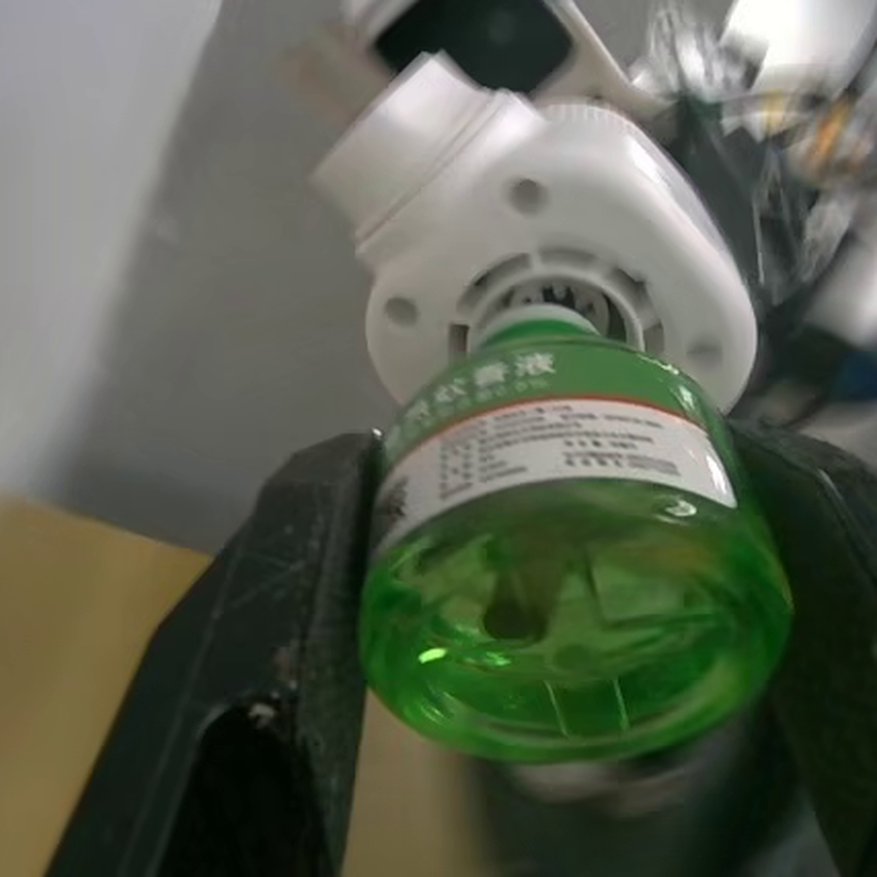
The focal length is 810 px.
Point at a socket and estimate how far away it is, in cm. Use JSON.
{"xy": [541, 272], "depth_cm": 11.7}
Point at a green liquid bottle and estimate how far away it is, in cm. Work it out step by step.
Pixel: (569, 580)
Edges: (382, 459), (772, 674)
Span in pixels = sqrt((772 - 382)^2 + (674 - 459)^2) = 445 px
True span: about 4.4 cm
Distance from the camera = focal length * true span / span in pixels = 810 * 4.4 / 445 = 8.0 cm
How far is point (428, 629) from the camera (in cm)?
7.6
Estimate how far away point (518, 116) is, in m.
0.122
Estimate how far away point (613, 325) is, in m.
0.120
